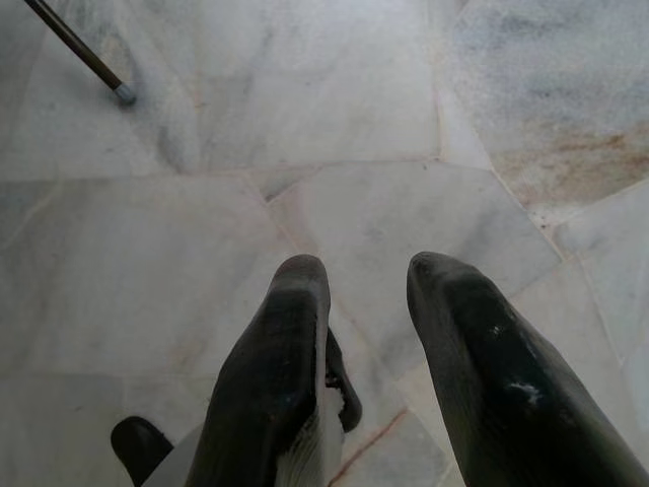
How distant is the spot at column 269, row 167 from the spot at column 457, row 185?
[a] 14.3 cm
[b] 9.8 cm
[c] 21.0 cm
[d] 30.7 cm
d

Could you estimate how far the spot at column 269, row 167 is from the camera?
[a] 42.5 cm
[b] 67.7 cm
b

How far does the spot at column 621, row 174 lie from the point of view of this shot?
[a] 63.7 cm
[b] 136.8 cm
a

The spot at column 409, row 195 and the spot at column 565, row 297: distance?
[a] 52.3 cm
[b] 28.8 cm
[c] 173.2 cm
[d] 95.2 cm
b

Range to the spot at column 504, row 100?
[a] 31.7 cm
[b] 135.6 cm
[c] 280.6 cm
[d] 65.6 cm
d

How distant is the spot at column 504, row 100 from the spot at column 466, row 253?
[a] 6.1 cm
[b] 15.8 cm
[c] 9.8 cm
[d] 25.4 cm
d

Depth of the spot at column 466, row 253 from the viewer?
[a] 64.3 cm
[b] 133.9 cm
a

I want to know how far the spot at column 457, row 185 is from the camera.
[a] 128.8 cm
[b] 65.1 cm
b

